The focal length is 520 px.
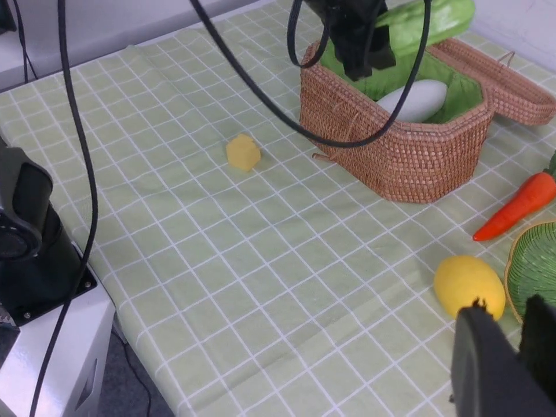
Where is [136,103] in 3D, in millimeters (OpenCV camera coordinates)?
(-235, -175, 895)

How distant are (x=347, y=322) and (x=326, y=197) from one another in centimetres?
19.8

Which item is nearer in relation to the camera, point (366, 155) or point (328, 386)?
point (328, 386)

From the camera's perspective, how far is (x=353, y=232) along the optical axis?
675mm

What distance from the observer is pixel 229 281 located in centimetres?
63.0

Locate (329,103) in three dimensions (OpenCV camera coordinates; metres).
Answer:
(0.070, -0.141, 0.710)

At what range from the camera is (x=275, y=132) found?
0.824 meters

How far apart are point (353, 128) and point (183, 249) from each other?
269 mm

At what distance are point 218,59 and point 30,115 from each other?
0.334 meters

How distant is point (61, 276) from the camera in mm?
592

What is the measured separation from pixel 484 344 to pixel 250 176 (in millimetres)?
674

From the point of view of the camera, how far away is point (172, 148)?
80.8cm

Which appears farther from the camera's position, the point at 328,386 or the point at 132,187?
the point at 132,187

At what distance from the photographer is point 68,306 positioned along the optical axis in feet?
1.995

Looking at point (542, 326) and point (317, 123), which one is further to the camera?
point (317, 123)

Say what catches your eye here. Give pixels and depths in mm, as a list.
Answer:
- lemon (469, 286): 543 mm

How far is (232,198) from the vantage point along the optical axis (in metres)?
0.728

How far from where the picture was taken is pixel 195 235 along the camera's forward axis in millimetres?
685
